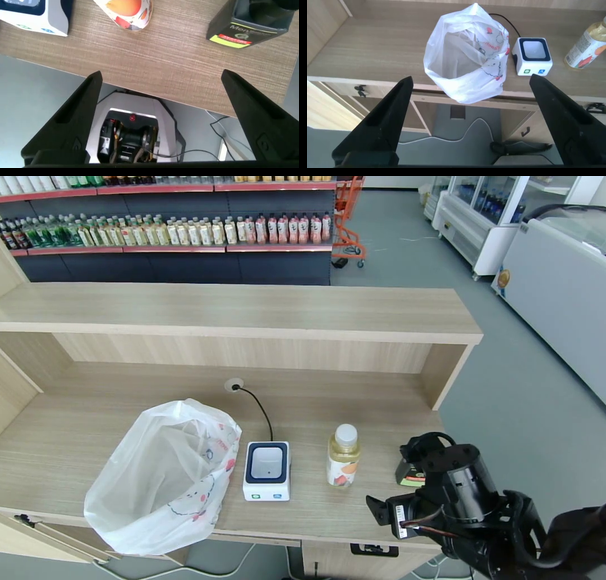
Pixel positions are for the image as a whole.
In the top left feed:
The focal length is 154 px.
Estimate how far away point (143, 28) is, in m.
0.27
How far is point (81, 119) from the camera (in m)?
0.09
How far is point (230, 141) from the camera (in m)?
0.97
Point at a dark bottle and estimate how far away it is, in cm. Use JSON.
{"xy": [247, 23], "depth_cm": 16.3}
